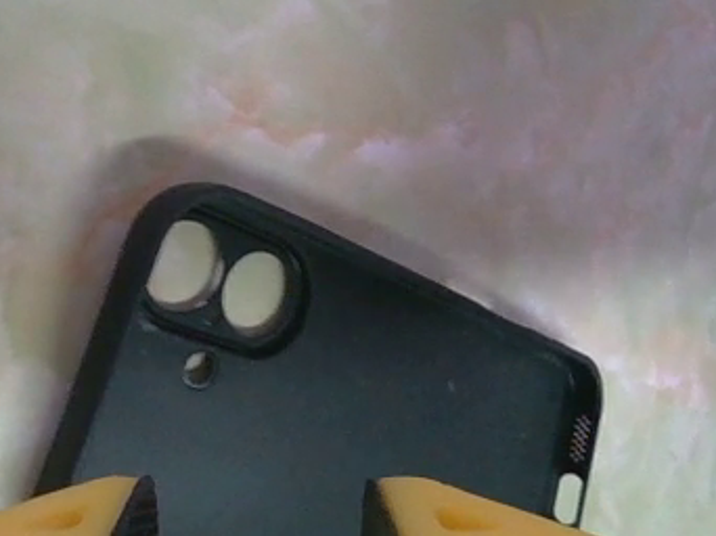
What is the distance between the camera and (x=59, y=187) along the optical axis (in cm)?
13.0

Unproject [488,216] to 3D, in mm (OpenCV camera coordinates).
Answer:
(32, -13, 210)

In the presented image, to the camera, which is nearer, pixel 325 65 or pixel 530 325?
pixel 325 65

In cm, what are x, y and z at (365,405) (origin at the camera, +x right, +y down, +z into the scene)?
(0.1, 2.9, 17.9)

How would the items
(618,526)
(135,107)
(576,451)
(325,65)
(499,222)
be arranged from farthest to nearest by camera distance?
(618,526) > (576,451) > (499,222) > (325,65) > (135,107)

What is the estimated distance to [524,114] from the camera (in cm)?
21.8

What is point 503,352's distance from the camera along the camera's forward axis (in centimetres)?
21.2

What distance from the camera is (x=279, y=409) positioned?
163 mm

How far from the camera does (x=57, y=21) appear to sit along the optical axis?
5.00 inches

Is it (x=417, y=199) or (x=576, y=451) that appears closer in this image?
(x=417, y=199)

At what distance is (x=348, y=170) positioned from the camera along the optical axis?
0.175 metres

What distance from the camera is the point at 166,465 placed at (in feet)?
0.477

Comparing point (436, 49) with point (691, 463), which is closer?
point (436, 49)

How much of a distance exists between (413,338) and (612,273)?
90 mm

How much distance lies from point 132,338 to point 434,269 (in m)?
0.081

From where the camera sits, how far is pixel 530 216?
22.2cm

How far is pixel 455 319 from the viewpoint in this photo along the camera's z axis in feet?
0.650

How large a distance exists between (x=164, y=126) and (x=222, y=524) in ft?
0.245

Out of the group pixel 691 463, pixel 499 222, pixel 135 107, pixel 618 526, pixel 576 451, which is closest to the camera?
pixel 135 107

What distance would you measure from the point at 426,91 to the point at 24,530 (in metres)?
0.142

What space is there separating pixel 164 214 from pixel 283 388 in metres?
0.045

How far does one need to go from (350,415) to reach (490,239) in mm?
62

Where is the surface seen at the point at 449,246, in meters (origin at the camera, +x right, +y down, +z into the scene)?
(0.021, -0.005, 0.199)
